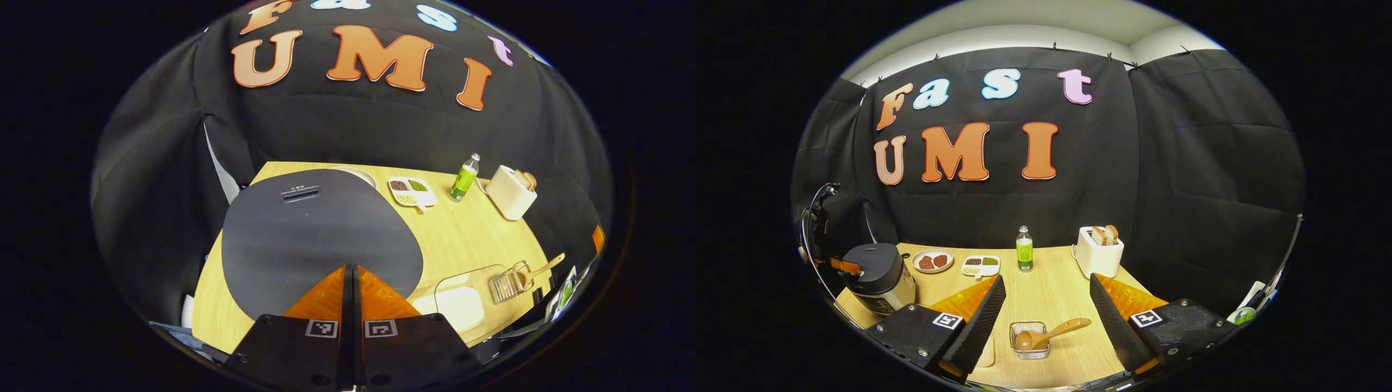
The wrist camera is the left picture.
Depth order question: does the green bottle seen at (464, 177) come after the wooden table seen at (468, 234) going away from the camera?
Yes

What's the distance to the point at (240, 301) from the camera position (centimeters)? Number only.
10.6

What depth would a depth sensor at the camera report for the point at (320, 113) (centimeters)? Number only.
58.4

Tell me how far into the scene the point at (398, 312) sits, measured from the camera. In centimeters, please. Number only.
7.7

Work out how far the point at (376, 103) is from the camera's viewpoint. In centimeters, please. Number only.
53.8

Who's farther from the camera here, the point at (440, 148) or the point at (214, 197)?
point at (214, 197)

